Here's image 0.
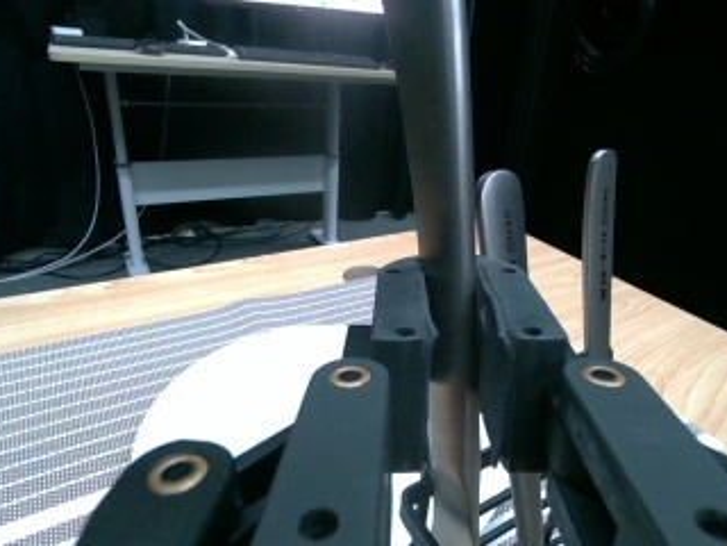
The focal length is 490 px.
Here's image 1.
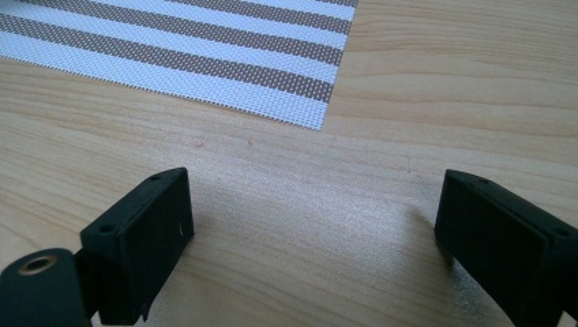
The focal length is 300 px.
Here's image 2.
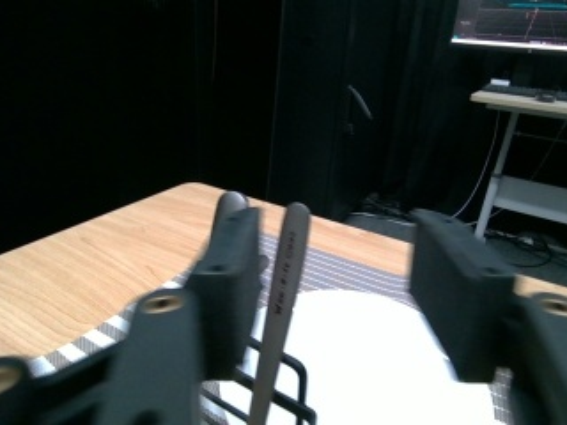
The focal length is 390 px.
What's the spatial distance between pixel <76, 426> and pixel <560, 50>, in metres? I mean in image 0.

1.45

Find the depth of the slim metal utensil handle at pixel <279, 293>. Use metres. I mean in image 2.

0.11

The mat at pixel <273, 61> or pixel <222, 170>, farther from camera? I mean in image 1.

mat at pixel <273, 61>

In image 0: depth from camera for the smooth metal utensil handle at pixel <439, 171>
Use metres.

0.09

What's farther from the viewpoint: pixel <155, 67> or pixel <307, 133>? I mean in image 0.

pixel <307, 133>

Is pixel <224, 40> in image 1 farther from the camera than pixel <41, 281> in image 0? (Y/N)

N.

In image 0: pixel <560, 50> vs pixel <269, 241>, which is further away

pixel <269, 241>

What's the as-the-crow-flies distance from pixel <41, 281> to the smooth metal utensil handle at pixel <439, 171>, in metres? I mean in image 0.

1.90

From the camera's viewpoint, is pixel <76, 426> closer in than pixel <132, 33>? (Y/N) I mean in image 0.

Y.

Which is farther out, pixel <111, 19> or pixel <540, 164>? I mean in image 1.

pixel <111, 19>

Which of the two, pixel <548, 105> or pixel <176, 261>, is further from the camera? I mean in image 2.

pixel <548, 105>

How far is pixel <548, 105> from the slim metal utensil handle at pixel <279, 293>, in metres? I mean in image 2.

1.38

